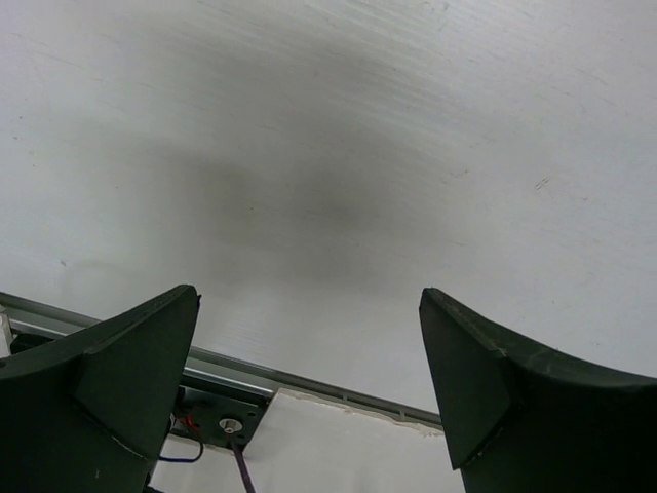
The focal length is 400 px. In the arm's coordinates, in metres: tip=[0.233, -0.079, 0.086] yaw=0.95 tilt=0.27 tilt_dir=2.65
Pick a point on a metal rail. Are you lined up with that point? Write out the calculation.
Metal rail: at (31, 317)
Where the gripper would land: (317, 197)
Gap right in the picture ≈ -0.210 m
Gap up in the picture ≈ -0.106 m
Picture right, in the arm's axes = (cos(yaw), sin(yaw)) = (cos(0.95), sin(0.95)) = (0.582, 0.813)
Picture up, in the arm's axes = (-sin(yaw), cos(yaw)) = (-0.813, 0.582)
Move = gap right × picture right + gap up × picture up = -0.210 × (0.582, 0.813) + (-0.106) × (-0.813, 0.582) = (-0.036, -0.232) m
New position = tip + move = (0.233, -0.079) + (-0.036, -0.232) = (0.197, -0.311) m
Length of the move = √((-0.036)² + (-0.232)²) = 0.235 m
Lined up (within 0.02 m)? 0.235 ≥ 0.02, so no
